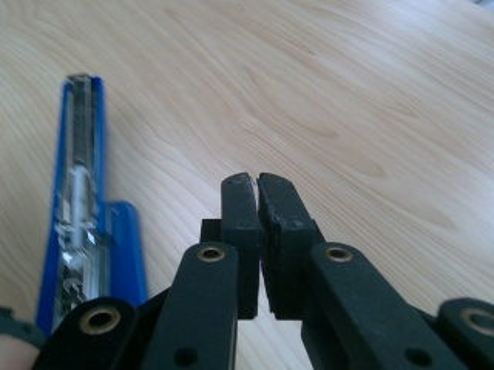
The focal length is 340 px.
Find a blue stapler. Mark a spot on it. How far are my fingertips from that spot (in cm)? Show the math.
Where the fingertips would meet: pixel (254, 204), depth ≈ 11.2 cm
Blue stapler: pixel (93, 259), depth ≈ 15.6 cm
Forward = object depth - fingertip depth = 15.6 - 11.2 = 4.4 cm
Right of the fingertips ≈ -7.1 cm
Down from the fingertips ≈ 2.8 cm
Straight-line distance = √(forward² + right² + down²) = √(4.4² + (-7.1)² + 2.8²) = 8.8 cm
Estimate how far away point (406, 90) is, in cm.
26.2
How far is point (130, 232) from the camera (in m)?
0.184
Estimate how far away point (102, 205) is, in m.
0.173
